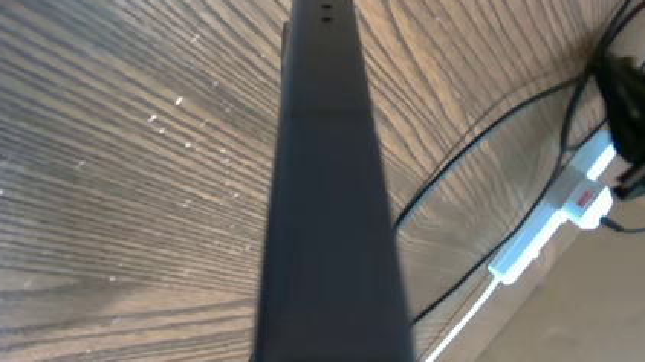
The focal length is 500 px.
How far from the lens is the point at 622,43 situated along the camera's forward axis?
453 millimetres

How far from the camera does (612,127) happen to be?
1.286ft

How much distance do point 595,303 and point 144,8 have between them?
36.84 inches

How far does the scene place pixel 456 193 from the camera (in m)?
0.39

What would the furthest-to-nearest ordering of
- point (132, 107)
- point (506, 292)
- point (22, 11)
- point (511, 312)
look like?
1. point (511, 312)
2. point (506, 292)
3. point (132, 107)
4. point (22, 11)

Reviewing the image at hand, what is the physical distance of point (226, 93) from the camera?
186 mm

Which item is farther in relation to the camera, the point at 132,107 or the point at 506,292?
the point at 506,292

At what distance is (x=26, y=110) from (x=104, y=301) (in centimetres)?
9.4

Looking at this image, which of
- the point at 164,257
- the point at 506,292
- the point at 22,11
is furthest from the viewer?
the point at 506,292

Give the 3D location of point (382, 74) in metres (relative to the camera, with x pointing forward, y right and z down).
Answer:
(0.241, 0.029, -0.052)

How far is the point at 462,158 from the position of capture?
36.0 cm

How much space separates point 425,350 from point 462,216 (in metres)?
0.27

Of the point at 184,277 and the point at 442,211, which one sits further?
the point at 442,211

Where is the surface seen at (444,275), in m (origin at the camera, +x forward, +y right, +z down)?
(0.491, 0.120, 0.094)

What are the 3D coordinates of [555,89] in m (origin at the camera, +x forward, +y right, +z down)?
(0.406, 0.190, -0.075)

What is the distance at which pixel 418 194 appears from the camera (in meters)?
0.34

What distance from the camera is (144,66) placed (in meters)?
0.16

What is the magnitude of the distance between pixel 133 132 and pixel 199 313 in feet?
0.39

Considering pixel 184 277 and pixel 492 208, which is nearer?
pixel 184 277

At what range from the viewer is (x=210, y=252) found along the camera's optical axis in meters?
0.23

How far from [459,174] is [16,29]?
0.31 meters

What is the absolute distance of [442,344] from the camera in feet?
2.04

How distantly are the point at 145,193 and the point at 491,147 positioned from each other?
0.28 metres
